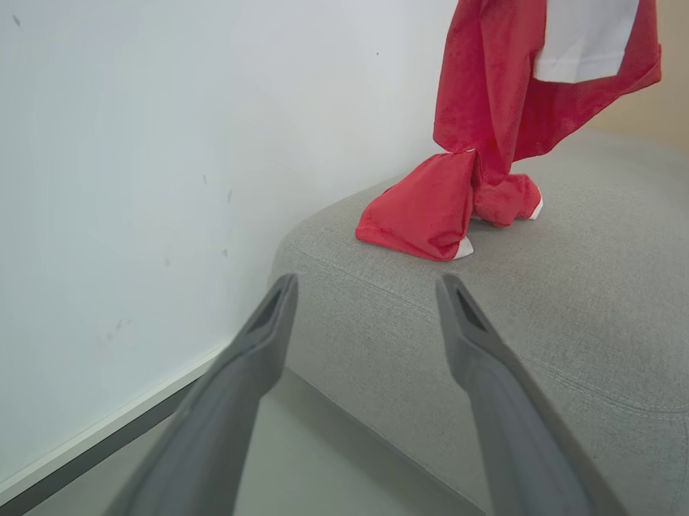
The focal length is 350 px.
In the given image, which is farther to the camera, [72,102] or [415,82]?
[415,82]

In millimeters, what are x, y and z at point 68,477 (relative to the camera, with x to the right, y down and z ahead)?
(-415, 331, 508)

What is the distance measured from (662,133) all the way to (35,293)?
154.2 cm

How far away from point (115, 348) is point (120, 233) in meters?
0.175

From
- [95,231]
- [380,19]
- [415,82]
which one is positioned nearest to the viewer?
[95,231]

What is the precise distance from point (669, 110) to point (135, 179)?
4.605 feet

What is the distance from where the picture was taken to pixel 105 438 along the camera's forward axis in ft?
1.765

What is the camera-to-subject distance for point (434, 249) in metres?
0.393

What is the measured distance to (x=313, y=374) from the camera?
509 millimetres

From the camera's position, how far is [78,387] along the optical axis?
19.42 inches

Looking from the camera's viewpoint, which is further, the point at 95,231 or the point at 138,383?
the point at 138,383

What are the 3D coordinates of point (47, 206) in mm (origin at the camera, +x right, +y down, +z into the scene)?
(-341, -60, 408)

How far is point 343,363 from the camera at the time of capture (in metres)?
0.450

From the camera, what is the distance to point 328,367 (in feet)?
1.559

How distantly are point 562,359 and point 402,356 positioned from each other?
0.158 metres

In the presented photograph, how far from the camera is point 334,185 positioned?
2.439ft

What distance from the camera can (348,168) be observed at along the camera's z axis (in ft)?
2.490

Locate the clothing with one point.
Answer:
[514, 87]

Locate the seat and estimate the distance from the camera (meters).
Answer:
(586, 307), 0.332 meters
